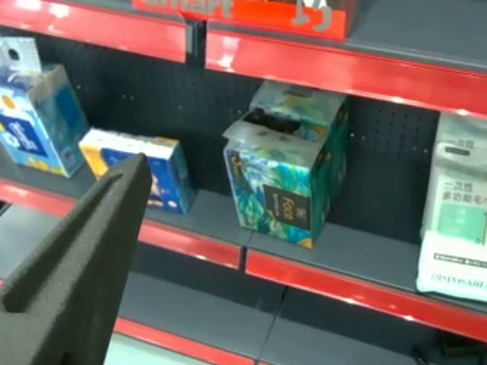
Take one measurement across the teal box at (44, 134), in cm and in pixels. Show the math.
Physical span: about 18.6 cm
Opposite edges: (12, 70), (64, 175)
Span in the image = sqrt((64 - 12)^2 + (175 - 70)^2) = 117 px
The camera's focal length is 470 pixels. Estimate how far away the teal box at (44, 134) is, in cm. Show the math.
Distance = focal length * physical span / span in the image = 470 * 18.6 / 117 = 74.7 cm
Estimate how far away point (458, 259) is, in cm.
67.9
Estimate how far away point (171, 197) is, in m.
0.75
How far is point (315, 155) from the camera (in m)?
0.63
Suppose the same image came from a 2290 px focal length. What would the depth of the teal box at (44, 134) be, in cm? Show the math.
Distance = focal length * physical span / span in the image = 2290 * 18.6 / 117 = 364.1 cm
